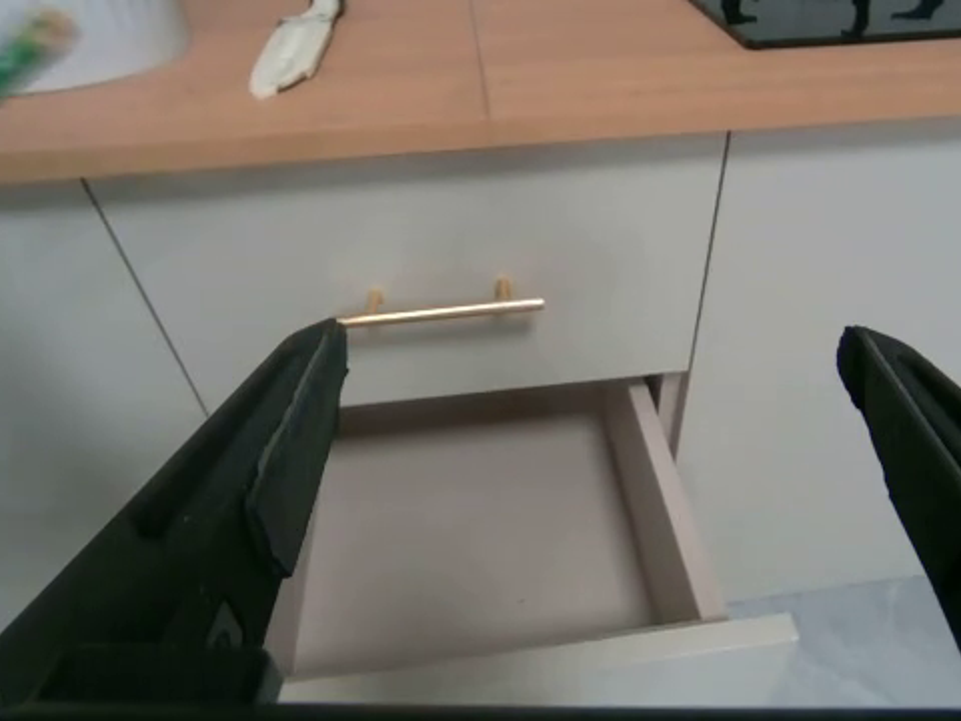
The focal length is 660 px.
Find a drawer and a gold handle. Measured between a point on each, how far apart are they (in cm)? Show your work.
Drawer: pixel (261, 249), depth: about 37.0 cm
Gold handle: pixel (505, 307), depth: about 39.0 cm
Gap across the image: about 13.8 cm
Depth gap = 39.0 - 37.0 = 2.0 cm
Straight-line distance = sqrt(gap across the image^2 + depth gap^2) = sqrt(13.8^2 + 2.0^2) = 13.9 cm
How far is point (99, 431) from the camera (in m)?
0.452
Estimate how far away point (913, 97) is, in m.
0.343
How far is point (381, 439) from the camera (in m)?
0.606
